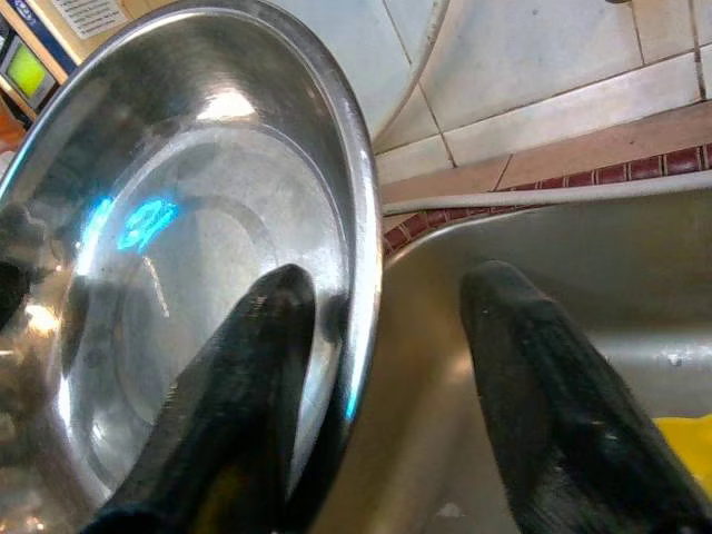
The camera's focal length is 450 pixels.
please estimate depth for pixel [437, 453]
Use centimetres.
Roughly 36.4 cm
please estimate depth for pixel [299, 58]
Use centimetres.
Roughly 10.1 cm
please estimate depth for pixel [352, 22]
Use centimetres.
Roughly 38.6 cm
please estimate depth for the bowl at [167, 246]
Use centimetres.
Roughly 16.1 cm
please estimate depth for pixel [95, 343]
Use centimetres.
Roughly 16.7 cm
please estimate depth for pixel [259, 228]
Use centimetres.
Roughly 13.9 cm
